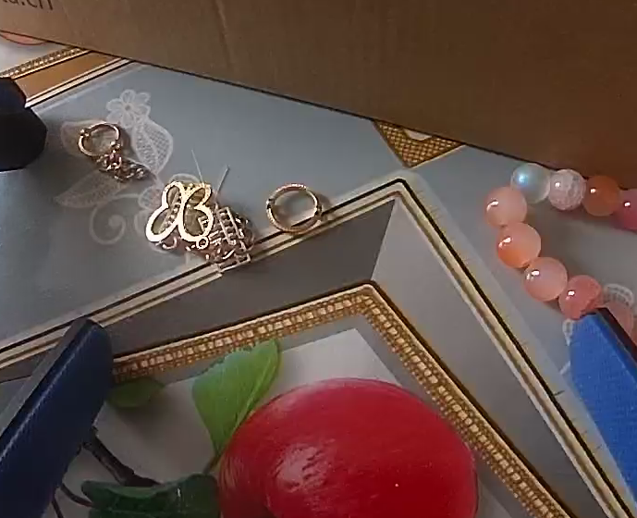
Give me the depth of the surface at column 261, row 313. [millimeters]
125 mm
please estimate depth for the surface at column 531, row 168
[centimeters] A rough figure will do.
13 cm
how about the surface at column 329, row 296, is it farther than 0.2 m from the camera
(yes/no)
No
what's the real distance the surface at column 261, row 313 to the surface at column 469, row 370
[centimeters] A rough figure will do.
5 cm
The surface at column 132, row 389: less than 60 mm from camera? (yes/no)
No
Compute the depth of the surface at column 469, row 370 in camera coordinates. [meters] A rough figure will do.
0.12 m
